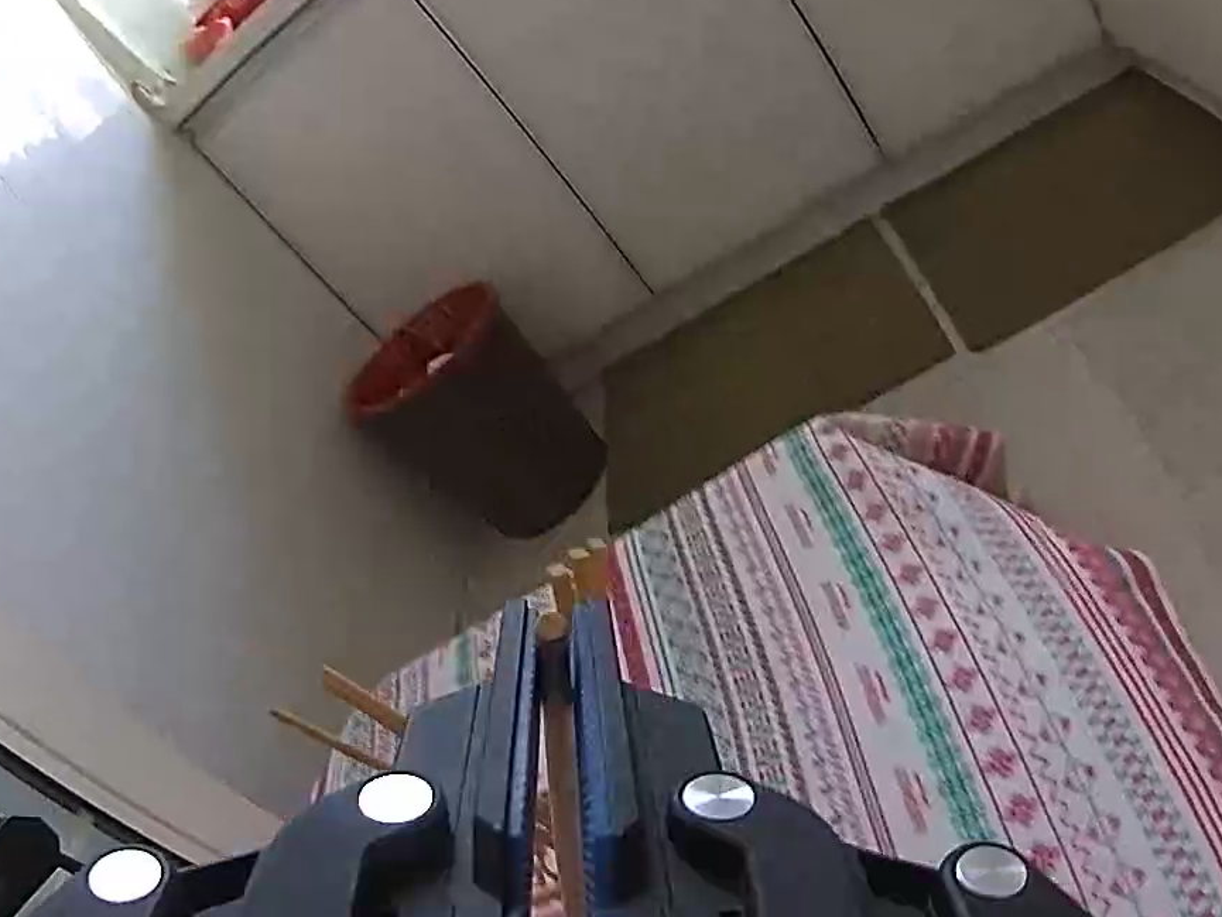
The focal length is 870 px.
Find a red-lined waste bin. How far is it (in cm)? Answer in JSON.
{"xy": [458, 396], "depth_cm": 109.1}
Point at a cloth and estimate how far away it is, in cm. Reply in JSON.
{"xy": [897, 652], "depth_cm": 45.1}
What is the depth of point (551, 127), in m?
1.148
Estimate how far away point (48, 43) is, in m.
0.968
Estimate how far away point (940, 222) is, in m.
1.122
